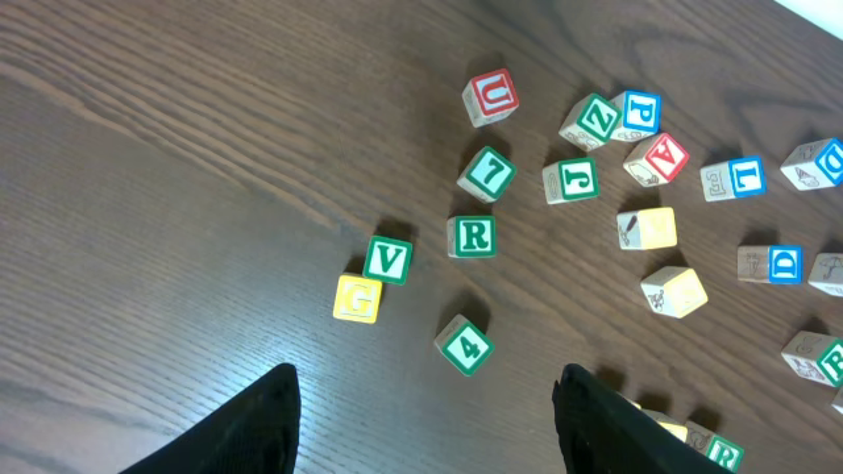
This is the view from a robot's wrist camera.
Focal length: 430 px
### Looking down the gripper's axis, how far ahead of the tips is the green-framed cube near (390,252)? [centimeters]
19.7

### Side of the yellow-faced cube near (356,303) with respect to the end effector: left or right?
left

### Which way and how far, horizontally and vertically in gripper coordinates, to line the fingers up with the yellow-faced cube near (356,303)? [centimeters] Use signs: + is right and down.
[-4.7, 10.1]

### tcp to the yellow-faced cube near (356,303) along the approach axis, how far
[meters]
0.178

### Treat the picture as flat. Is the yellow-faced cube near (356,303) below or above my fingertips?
above

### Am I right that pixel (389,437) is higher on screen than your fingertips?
no

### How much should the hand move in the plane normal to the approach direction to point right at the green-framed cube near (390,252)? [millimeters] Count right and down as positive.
[-24, 71]

